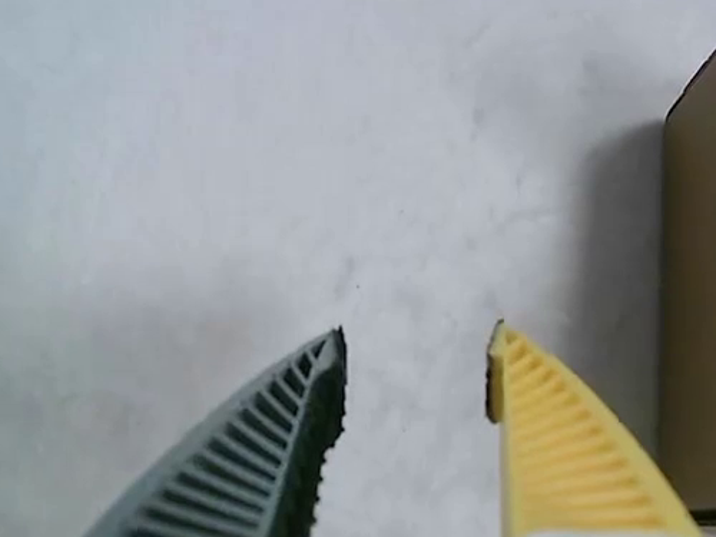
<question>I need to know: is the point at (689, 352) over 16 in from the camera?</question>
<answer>No</answer>
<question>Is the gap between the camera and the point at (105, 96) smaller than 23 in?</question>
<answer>Yes</answer>
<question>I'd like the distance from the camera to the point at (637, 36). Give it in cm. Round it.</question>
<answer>28 cm</answer>
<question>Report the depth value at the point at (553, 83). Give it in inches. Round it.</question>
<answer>10 in</answer>
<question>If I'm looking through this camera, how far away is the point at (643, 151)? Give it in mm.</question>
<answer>251 mm</answer>
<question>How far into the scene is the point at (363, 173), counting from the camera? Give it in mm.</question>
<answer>239 mm</answer>
